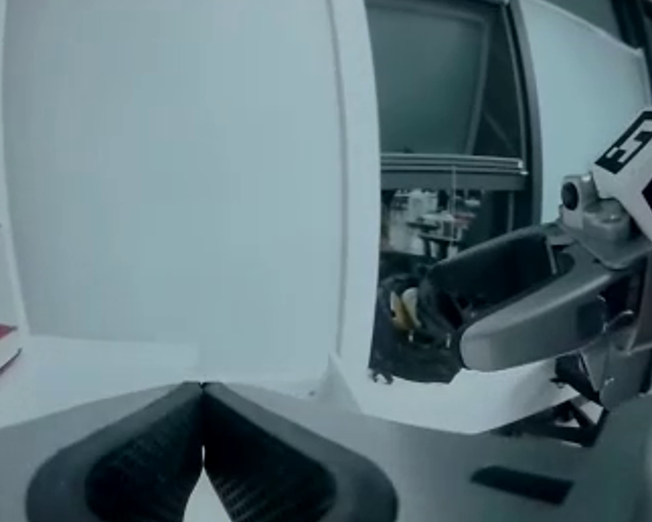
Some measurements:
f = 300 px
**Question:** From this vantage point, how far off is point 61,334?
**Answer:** About 689 millimeters

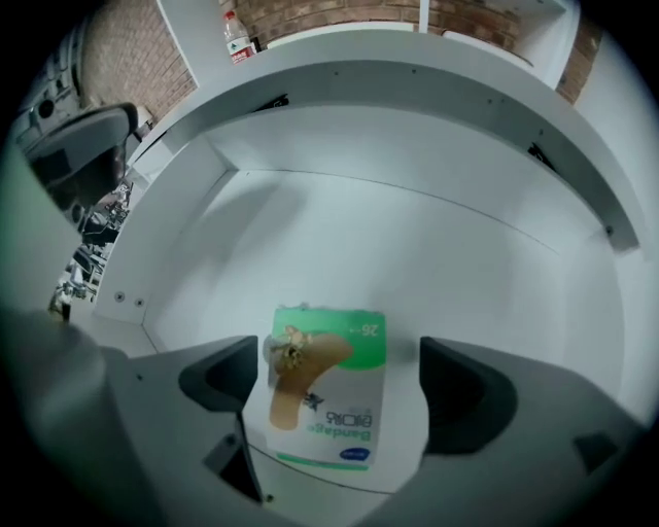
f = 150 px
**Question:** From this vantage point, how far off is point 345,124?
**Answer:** About 92 millimeters

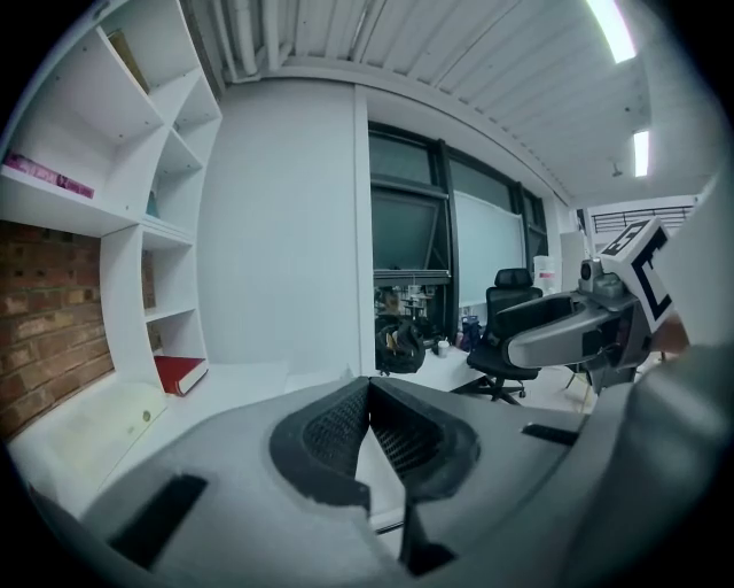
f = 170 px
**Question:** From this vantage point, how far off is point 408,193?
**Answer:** About 1449 millimeters

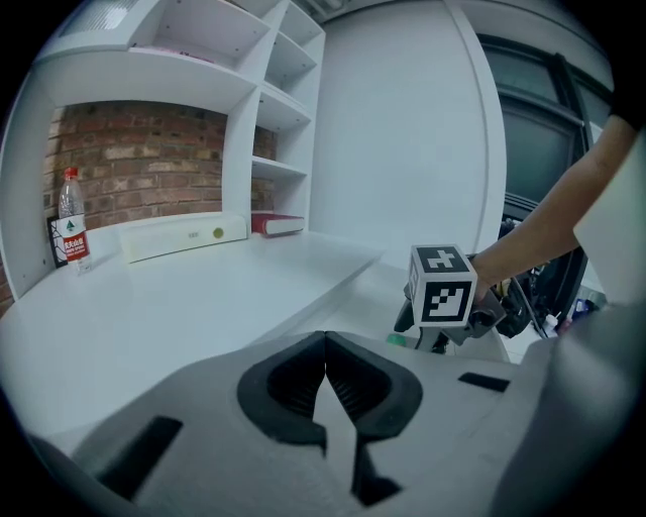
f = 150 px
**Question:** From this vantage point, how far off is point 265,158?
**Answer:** About 724 millimeters

